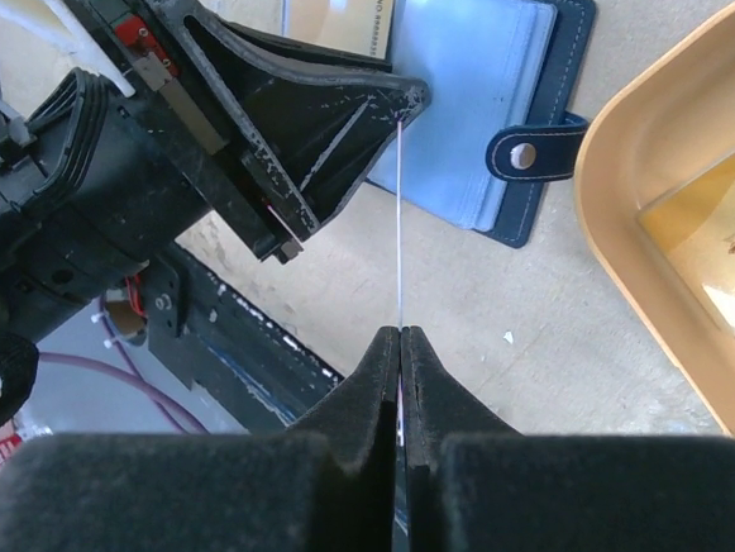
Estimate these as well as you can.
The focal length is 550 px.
(1) Let me know the depth of the spot at pixel [120, 196].
A. 10.0 centimeters
B. 33.2 centimeters
C. 18.3 centimeters
D. 60.3 centimeters
Solution: C. 18.3 centimeters
(2) From where this photo was taken, how far away is the spot at pixel [105, 4]?
A. 9.7 centimeters
B. 15.5 centimeters
Solution: B. 15.5 centimeters
(3) What's the depth of the spot at pixel [99, 323] in this frame?
A. 34.1 centimeters
B. 94.5 centimeters
C. 56.8 centimeters
Solution: C. 56.8 centimeters
